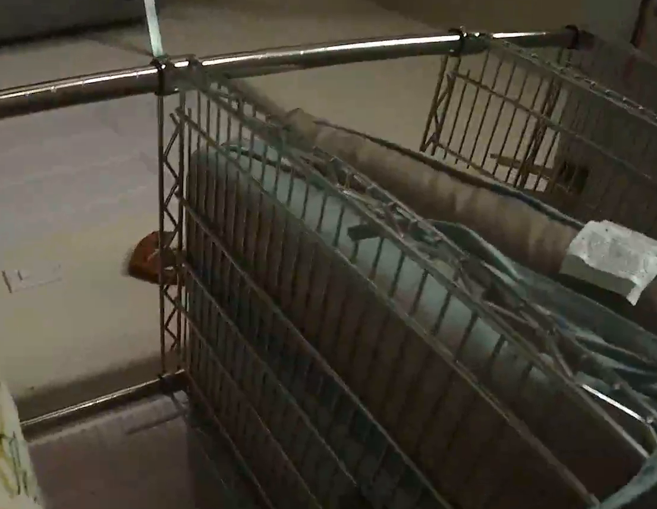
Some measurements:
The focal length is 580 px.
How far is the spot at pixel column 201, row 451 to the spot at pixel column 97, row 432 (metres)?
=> Around 0.235 m.
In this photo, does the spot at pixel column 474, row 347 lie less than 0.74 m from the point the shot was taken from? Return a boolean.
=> True
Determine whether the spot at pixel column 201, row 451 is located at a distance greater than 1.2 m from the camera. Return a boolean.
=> False
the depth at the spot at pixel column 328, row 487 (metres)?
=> Around 0.498 m.
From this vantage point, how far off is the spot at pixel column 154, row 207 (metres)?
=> Around 1.294 m.
